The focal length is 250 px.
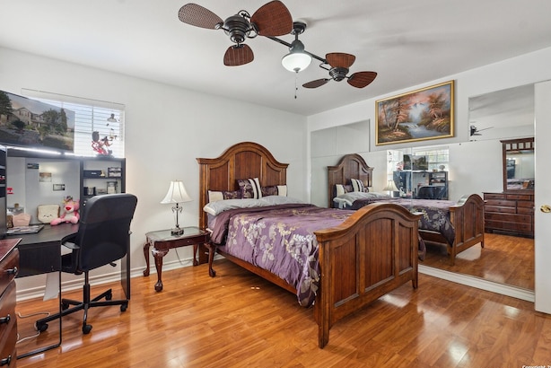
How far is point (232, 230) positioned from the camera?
3113 mm

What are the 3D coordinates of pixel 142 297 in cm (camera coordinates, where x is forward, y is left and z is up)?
(266, 141, -120)

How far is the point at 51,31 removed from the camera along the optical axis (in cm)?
225

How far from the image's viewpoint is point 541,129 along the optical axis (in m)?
2.43

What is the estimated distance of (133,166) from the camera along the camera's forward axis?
325 cm

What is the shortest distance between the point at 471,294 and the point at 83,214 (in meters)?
3.81

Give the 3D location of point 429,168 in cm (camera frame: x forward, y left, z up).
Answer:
(342, -206, 21)

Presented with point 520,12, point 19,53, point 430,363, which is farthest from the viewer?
point 19,53

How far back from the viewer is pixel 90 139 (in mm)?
3036

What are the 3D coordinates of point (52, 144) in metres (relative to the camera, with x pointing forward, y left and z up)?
(2.61, 2.32, 0.41)

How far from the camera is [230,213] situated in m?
3.28

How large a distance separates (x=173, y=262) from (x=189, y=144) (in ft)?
5.64

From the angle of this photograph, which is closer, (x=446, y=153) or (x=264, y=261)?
(x=264, y=261)

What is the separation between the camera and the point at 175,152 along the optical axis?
11.8ft

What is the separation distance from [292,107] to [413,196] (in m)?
2.46

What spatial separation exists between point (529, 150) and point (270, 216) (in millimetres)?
2778

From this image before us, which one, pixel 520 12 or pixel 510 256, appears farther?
pixel 510 256

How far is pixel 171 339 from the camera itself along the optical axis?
6.41 ft

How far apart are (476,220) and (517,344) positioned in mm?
1592

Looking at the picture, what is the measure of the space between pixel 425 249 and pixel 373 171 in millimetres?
1326

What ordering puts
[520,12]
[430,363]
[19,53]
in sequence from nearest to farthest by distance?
[430,363]
[520,12]
[19,53]

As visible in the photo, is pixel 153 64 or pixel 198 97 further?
pixel 198 97

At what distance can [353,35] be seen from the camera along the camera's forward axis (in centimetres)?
234
